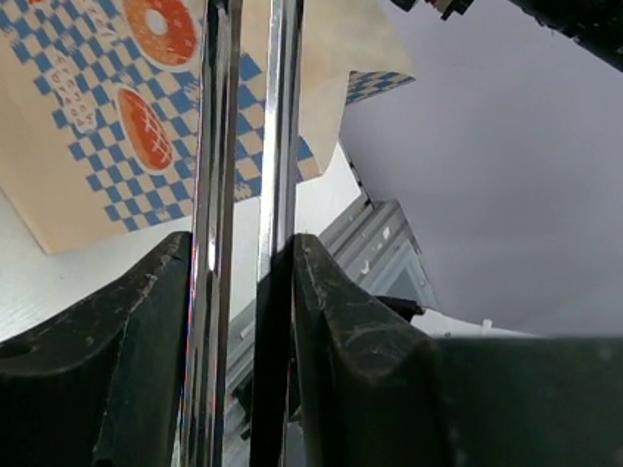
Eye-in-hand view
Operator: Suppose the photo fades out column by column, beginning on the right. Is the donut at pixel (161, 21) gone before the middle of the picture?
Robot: no
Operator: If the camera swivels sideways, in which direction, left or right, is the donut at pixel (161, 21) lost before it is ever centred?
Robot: right
